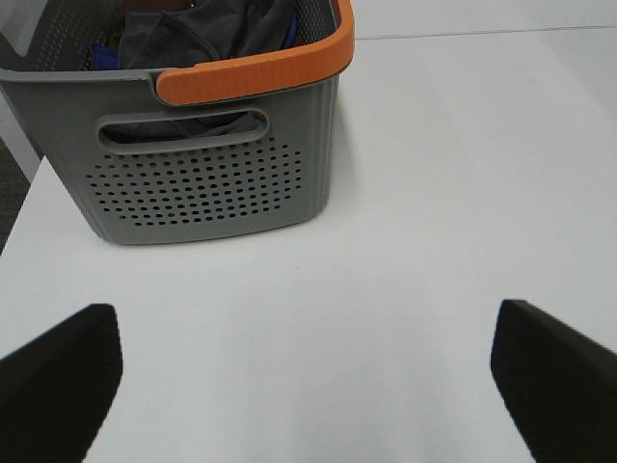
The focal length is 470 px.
**Give me the range from the camera to the surface at (107, 166). I need it in m.**
0.363

**Depth to the surface at (493, 220), please. I need it in m.**
0.467

**If you measured from the camera, would the surface at (170, 203) or the surface at (201, 86) be closer?**
surface at (201, 86)

**how much deeper in the frame is the surface at (270, 194) than the surface at (280, 117)
I need it in m.**
0.064

**please estimate depth for the surface at (314, 20)
I need it in m.**
0.490

**How much distance lies between the surface at (314, 20) and the surface at (270, 194), point to point (m)?**
0.199

